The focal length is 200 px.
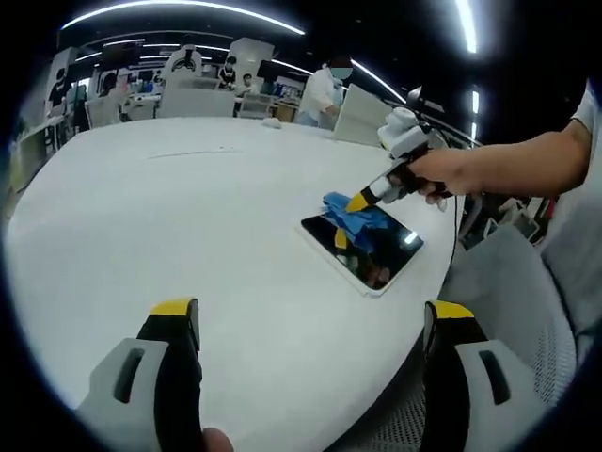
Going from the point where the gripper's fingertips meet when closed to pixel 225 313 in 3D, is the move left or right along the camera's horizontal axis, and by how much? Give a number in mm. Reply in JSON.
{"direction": "left", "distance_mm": 79}

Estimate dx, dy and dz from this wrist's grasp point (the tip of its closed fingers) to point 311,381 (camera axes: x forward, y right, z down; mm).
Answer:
(10, 5, 85)

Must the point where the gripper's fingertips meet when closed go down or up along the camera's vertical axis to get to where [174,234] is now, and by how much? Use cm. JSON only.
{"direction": "up", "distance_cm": 3.9}

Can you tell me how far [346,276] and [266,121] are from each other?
0.995 metres

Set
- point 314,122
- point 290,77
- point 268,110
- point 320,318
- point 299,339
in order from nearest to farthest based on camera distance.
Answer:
point 299,339
point 320,318
point 314,122
point 268,110
point 290,77

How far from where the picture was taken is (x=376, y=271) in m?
0.272

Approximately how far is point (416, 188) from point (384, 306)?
18.3cm

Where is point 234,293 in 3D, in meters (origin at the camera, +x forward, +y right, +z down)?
(0.189, -0.078, 0.071)

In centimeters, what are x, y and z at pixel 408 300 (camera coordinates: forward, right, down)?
(24.3, 14.0, 10.7)

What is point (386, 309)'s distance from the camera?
22.3 cm

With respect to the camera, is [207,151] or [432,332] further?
[207,151]

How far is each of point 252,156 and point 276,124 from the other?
1.808 ft

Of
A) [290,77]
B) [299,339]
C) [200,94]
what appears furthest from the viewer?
[290,77]

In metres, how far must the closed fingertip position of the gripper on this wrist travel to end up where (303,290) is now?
0.098

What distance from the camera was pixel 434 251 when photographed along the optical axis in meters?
0.378

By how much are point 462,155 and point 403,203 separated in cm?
37.0

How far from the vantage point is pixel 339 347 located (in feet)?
0.554

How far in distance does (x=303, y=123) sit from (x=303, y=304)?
1.730 metres

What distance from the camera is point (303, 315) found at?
0.192 metres

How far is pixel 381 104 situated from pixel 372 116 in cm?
13.3

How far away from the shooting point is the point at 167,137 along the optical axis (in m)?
0.519

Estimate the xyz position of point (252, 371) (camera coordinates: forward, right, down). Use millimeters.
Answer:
(129, -48, 122)

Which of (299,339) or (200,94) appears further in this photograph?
(200,94)

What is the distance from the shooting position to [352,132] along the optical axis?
1191 millimetres

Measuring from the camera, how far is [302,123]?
1.633 meters

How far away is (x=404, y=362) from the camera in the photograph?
0.530ft

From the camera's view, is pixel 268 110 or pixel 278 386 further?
pixel 268 110
